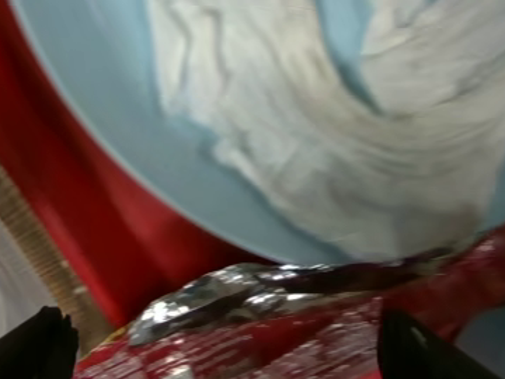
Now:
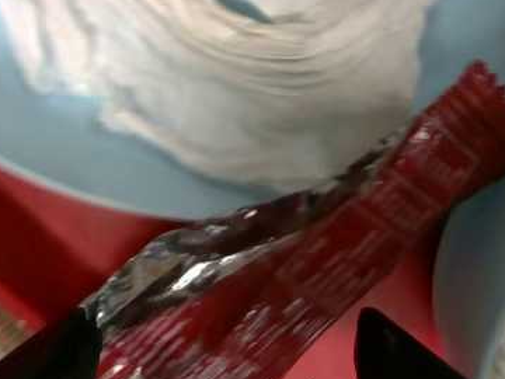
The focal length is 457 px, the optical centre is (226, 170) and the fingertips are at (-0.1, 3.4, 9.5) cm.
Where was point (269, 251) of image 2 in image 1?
[332, 301]
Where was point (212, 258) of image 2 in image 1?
[277, 292]
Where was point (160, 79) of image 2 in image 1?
[272, 131]
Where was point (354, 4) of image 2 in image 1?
[456, 120]
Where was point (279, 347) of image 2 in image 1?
out of view
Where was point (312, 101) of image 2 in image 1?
[397, 188]
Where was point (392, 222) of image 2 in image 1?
[443, 307]
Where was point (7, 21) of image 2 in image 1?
[156, 46]
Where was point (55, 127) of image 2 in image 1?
[173, 145]
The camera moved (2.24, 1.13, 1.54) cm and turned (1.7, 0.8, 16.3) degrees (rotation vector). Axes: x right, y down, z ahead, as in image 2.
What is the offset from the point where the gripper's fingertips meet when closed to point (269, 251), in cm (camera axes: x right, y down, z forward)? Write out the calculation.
Match in image 1: (332, 301)
Lens distortion: small
With the camera's turn undone = (332, 301) rotated by (-1.7, -0.8, -16.3) degrees = (361, 281)
Parallax in x = 361 - 269 = 92 px
Pixels from centre = 361 - 226 = 135 px
Depth = (focal length * move right - pixels from centre * move ahead) / parallax = (457 * 2.24 - 135 * 1.54) / 92 = (1023.68 - 207.9) / 92 = 815.78 / 92 = 8.9 cm
Right of the camera = (x - centre x) * depth / focal length = (269 - 226) * 8.9 / 457 = 0.8 cm
Down from the camera = (y - centre y) * depth / focal length = (251 - 170) * 8.9 / 457 = 1.6 cm
From the fingertips = (right, down, depth) - fingertips = (0.8, 1.6, 8.9) - (-0.1, 3.4, 9.5) = (0.9, -1.8, -0.6) cm
Would the fingertips close on that exact spot? no
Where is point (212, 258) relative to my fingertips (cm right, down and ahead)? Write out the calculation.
Match in image 1: (277, 292)
Lens distortion: small
With the camera's turn undone = (277, 292) rotated by (-1.7, -0.8, -16.3) degrees = (305, 288)
Parallax in x = 305 - 212 = 93 px
Pixels from centre = 305 - 226 = 79 px
Depth = (focal length * move right - pixels from centre * move ahead) / parallax = (457 * 2.24 - 79 * 1.54) / 93 = (1023.68 - 121.66) / 93 = 902.02 / 93 = 9.7 cm
Right of the camera = (x - centre x) * depth / focal length = (212 - 226) * 9.7 / 457 = -0.3 cm
Down from the camera = (y - centre y) * depth / focal length = (258 - 170) * 9.7 / 457 = 1.9 cm
From the fingertips = (right, down, depth) - fingertips = (-0.3, 1.9, 9.7) - (-0.1, 3.4, 9.5) = (-0.2, -1.5, 0.2) cm
Would the fingertips close on that exact spot? maybe
